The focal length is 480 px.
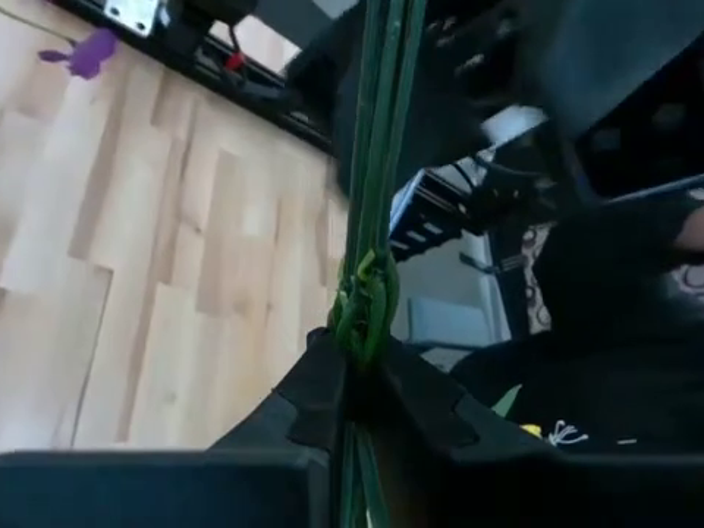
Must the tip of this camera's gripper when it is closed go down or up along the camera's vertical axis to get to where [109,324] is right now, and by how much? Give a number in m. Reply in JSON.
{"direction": "down", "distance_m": 0.036}

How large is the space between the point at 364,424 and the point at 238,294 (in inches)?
17.70

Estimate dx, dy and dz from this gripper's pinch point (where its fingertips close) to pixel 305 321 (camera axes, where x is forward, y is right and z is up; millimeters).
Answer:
(471, -59, -51)

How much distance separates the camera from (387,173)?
0.099 metres

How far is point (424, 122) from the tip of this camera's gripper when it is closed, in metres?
0.065

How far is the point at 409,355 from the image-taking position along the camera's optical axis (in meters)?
0.091

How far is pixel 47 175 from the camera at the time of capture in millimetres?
421

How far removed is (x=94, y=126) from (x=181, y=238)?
0.472 feet

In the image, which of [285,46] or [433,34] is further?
[285,46]

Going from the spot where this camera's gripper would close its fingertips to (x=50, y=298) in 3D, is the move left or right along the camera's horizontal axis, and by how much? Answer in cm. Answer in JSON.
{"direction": "left", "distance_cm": 26.2}

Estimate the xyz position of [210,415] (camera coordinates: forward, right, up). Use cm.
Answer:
(45.6, -14.0, -15.0)

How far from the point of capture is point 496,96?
0.149 m

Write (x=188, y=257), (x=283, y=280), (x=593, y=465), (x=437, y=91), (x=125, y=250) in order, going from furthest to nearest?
(x=283, y=280), (x=188, y=257), (x=125, y=250), (x=437, y=91), (x=593, y=465)

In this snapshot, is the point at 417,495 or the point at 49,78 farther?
the point at 49,78

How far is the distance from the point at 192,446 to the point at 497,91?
0.411m

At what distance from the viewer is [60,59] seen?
1.536 ft

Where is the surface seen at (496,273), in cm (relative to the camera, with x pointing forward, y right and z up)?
(268.9, 78.7, -5.4)

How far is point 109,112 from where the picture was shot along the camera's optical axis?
0.488 meters

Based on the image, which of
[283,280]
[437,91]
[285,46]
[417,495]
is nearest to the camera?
[417,495]

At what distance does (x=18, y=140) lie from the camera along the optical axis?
1.356 feet

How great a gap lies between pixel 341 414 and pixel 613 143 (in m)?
0.143

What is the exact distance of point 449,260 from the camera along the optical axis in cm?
245.3

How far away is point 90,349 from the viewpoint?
39.9cm

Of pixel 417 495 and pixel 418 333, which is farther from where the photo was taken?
pixel 418 333

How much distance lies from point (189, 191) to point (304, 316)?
0.201 metres

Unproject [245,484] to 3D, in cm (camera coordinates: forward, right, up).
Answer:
(3.4, -0.8, -1.6)

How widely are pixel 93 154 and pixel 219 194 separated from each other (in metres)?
0.143
